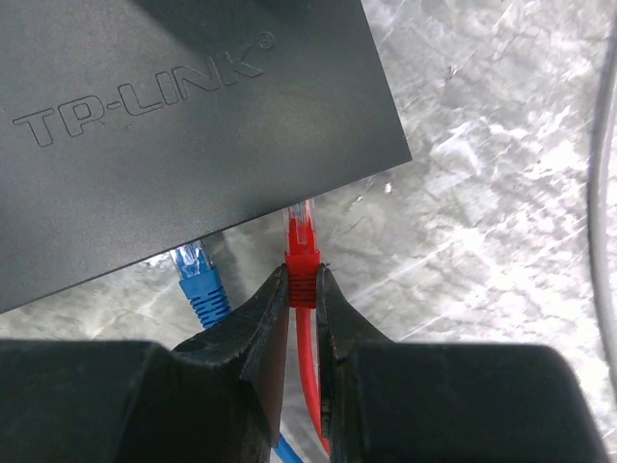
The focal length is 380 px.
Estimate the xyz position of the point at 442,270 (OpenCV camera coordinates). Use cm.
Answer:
(5.7, 1.9, 17.2)

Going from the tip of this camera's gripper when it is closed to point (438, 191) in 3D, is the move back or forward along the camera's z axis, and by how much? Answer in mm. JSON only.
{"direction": "forward", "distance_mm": 18}

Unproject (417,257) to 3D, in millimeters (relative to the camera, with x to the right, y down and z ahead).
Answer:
(46, 12, 169)

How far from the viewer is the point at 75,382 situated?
0.105ft

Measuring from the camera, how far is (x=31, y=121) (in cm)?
11.6

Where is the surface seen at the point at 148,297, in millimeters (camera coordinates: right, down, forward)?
(-67, 28, 153)

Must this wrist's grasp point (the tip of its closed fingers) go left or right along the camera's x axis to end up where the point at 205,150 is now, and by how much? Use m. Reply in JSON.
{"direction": "left", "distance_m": 0.031}

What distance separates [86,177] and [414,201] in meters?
0.12

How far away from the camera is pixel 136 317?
15.3 cm

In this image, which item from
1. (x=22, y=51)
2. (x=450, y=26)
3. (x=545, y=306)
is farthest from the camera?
(x=545, y=306)

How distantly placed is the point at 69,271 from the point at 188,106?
66 millimetres

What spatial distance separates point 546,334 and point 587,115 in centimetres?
10.6

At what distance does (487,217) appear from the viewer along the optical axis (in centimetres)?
17.3

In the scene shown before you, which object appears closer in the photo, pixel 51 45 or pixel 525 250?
pixel 51 45

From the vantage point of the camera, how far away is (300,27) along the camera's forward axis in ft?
0.41

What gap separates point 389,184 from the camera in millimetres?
164

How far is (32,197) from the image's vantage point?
0.390 feet

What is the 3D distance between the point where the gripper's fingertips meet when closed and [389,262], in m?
0.04

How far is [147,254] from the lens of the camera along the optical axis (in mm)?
126

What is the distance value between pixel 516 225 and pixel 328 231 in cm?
8.9

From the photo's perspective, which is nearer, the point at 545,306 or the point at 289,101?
the point at 289,101

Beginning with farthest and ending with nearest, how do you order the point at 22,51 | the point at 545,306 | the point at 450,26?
the point at 545,306
the point at 450,26
the point at 22,51

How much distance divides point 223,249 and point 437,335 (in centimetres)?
10.5

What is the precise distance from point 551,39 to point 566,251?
3.86 inches

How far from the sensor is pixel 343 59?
0.425ft

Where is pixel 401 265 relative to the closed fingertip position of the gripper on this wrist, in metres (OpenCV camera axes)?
(0.044, -0.002, 0.019)
